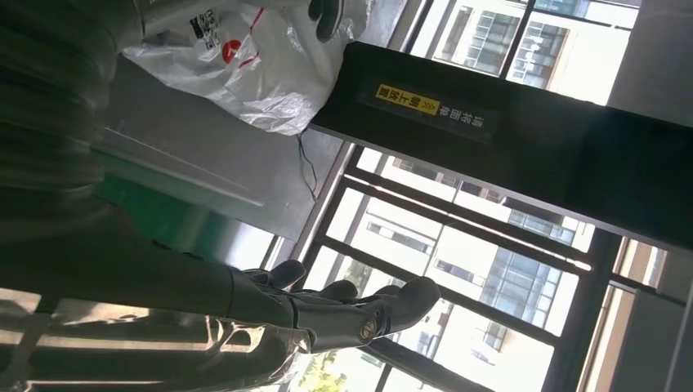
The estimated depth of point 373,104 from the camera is 49 centimeters.
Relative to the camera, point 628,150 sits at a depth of 40 centimeters.
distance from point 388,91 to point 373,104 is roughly 3 centimeters
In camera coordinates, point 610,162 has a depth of 40 centimeters.
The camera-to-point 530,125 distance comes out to 44 centimeters.
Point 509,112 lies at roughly 45 centimeters from the camera.
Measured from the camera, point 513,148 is 44 centimeters away.
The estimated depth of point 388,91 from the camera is 49 centimeters.
